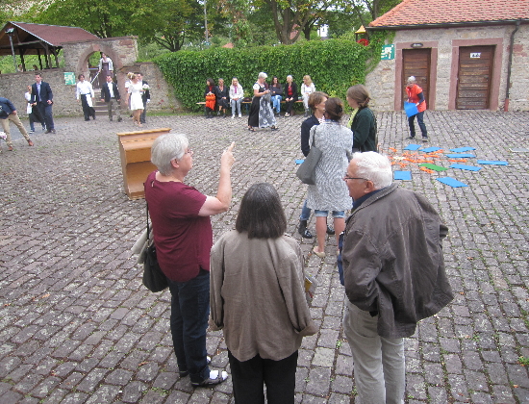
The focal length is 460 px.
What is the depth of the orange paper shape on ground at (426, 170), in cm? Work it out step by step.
Edges: (420, 167), (434, 172)
Physical span ≈ 28.5 cm
Span in the image = √((434 - 420)² + (172 - 167)²) = 15 px
Distance from the camera = focal length · physical span / span in the image = 460 · 28.5 / 15 = 874.0 cm
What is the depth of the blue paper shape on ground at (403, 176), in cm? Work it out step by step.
Edges: (393, 175), (411, 176)
Physical span ≈ 33.2 cm
Span in the image = √((411 - 393)² + (176 - 175)²) = 18 px
Distance from the camera = focal length · physical span / span in the image = 460 · 33.2 / 18 = 848.4 cm
